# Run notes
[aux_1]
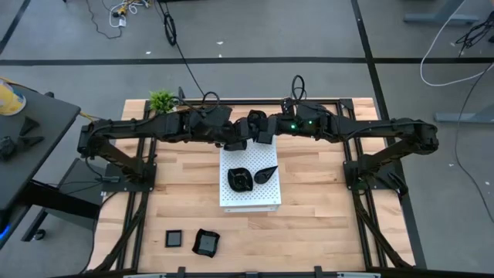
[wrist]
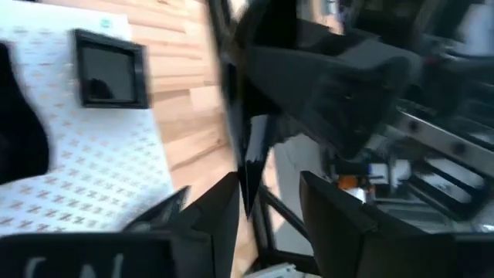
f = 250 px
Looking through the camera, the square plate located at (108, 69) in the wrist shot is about 22.1 centimeters away.
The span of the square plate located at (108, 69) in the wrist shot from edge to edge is 6.2 centimeters.
